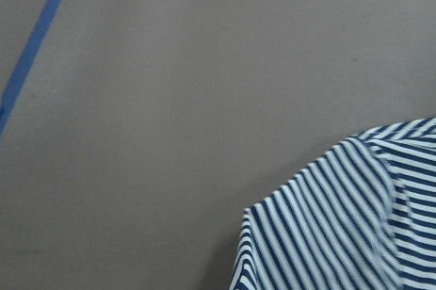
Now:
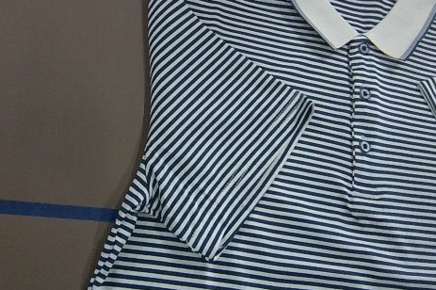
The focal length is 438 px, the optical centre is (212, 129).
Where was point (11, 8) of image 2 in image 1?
[143, 188]
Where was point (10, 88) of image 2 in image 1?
out of view
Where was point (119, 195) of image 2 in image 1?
out of view
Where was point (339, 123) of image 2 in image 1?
out of view
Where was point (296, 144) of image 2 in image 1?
out of view
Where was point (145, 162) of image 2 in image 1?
out of view
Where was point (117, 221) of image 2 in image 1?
out of view
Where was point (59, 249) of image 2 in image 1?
out of view
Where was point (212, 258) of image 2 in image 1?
out of view
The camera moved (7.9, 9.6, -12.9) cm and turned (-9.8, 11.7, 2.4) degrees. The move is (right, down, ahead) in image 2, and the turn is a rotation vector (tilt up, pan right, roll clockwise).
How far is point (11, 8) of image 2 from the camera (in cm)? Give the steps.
Same point in image 1: (143, 188)
Lens distortion: small
Without the rotation = (143, 188) rotated by (9.8, -11.7, -2.4) degrees = (49, 119)
Shift in y = 119 − 8 = 111 px
Pixels from centre = 119 − 129 = -10 px
Depth = (focal length × move down − pixels from centre × move ahead) ÷ shift = (438 × 9.6 − (-10) × (-12.9)) ÷ 111 = (4204.8 − 129) ÷ 111 = 4075.8 ÷ 111 = 36.7 cm
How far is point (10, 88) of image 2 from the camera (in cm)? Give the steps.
Same point in image 1: out of view, so can't triangulate
Estimated depth ≈ 34.4 cm
